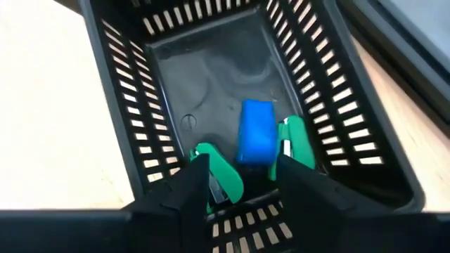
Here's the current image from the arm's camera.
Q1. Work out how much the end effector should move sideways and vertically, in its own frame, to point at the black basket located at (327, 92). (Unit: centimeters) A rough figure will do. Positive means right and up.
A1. +5, +3

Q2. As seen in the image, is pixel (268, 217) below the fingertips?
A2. yes

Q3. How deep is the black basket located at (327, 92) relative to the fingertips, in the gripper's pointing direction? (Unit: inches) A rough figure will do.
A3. 1

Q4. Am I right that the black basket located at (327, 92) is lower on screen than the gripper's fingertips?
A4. no

